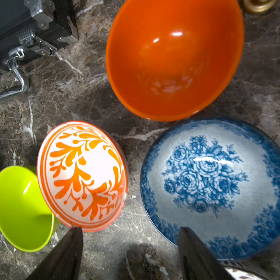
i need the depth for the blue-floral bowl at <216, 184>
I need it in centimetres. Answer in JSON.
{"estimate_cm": 17.8}

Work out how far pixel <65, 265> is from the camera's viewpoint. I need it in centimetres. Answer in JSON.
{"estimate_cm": 6.8}

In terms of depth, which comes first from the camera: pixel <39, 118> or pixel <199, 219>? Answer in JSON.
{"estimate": "pixel <199, 219>"}

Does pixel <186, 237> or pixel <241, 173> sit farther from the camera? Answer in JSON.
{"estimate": "pixel <241, 173>"}

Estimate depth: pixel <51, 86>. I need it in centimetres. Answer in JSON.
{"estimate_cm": 23.4}

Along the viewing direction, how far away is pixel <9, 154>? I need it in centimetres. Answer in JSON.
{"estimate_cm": 26.6}

